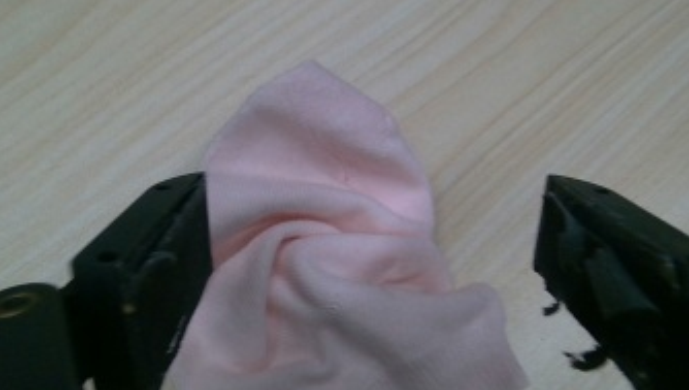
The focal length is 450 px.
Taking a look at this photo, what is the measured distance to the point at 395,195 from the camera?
0.422 ft

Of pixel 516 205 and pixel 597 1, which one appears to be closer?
pixel 516 205

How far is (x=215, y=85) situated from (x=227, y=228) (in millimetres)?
61

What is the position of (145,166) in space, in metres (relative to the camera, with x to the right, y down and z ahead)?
(-0.066, -0.010, 0.145)

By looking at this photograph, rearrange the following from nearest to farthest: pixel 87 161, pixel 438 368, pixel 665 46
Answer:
pixel 438 368 < pixel 87 161 < pixel 665 46

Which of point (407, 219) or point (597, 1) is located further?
point (597, 1)

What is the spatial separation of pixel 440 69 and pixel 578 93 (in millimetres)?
51

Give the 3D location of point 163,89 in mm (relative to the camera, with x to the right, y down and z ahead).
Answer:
(-63, -37, 153)

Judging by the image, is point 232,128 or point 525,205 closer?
point 232,128

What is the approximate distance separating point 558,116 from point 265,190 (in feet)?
0.36

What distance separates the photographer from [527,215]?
0.15 meters

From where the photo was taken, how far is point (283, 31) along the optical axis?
0.533 ft

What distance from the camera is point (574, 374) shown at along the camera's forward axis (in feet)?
0.45

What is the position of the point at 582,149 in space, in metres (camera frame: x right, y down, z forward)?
(0.083, -0.016, 0.158)

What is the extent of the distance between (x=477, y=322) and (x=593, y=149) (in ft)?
0.28

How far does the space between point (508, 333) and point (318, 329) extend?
65 millimetres

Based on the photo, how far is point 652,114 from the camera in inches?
6.43

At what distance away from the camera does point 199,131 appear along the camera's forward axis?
15.0cm

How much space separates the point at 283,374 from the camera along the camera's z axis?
10.6 centimetres

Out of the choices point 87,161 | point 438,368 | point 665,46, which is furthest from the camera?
point 665,46

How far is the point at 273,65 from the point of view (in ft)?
0.52

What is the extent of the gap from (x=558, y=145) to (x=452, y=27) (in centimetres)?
5.8

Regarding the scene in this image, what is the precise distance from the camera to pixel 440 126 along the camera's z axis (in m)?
0.16
